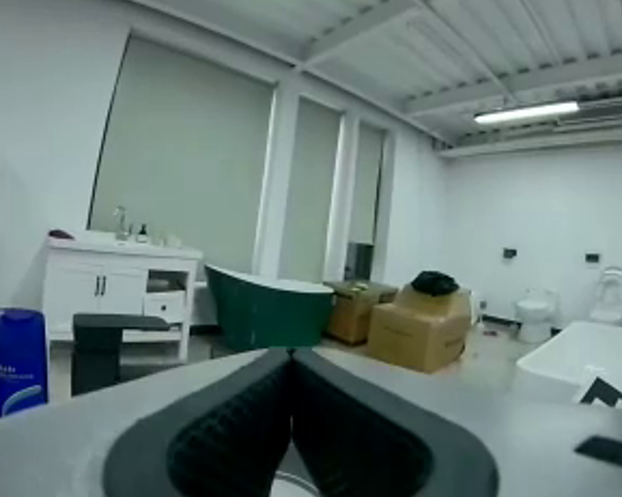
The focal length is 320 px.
In the comparison between the point at (x=403, y=125) and the point at (x=463, y=74), the closer to the camera is the point at (x=463, y=74).
Comparing the point at (x=132, y=31) and the point at (x=506, y=287), the smaller distance from the camera belongs to the point at (x=132, y=31).
The z-distance from the camera to the point at (x=298, y=39) is 2.88m.
The camera sees the point at (x=280, y=325) at a depth of 2.69m.
